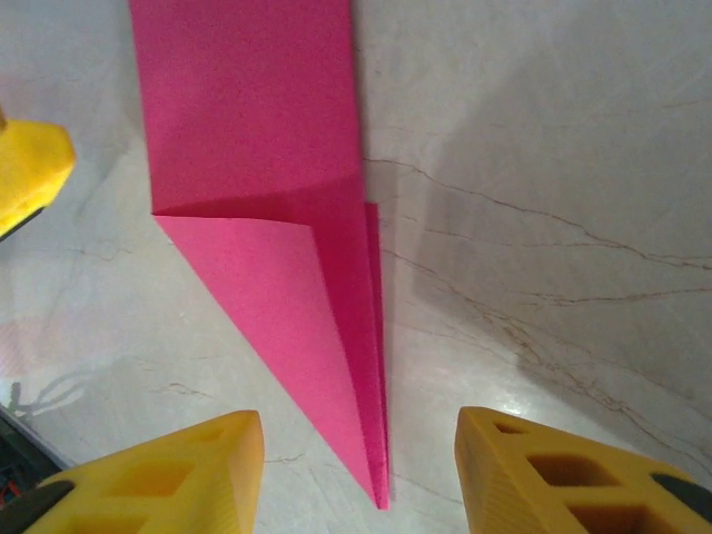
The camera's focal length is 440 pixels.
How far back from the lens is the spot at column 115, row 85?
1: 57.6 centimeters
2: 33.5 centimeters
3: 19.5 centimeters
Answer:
3: 19.5 centimeters
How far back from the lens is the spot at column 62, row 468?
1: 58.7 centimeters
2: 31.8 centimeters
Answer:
2: 31.8 centimeters
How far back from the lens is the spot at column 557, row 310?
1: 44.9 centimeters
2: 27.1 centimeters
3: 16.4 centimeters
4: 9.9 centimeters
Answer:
4: 9.9 centimeters
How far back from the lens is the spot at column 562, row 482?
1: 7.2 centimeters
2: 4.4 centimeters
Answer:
1: 7.2 centimeters
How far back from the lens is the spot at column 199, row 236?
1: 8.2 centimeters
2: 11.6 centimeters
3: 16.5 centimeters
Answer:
3: 16.5 centimeters
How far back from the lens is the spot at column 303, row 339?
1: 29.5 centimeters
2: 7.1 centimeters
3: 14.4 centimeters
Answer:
3: 14.4 centimeters
